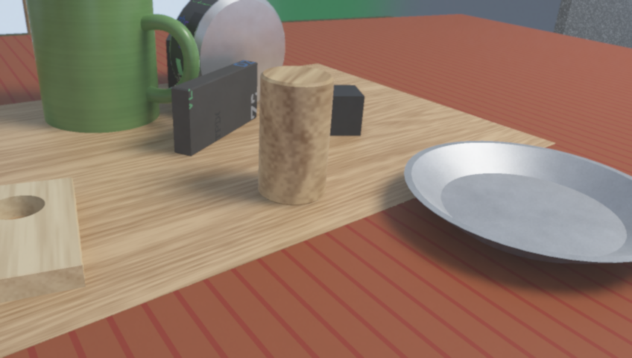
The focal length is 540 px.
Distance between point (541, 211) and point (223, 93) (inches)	7.8
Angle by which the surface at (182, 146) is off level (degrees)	90
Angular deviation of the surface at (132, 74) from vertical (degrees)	0
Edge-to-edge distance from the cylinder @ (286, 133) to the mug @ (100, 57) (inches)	3.4
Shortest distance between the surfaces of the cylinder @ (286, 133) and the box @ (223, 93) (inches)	2.1
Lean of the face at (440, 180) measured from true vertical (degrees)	56
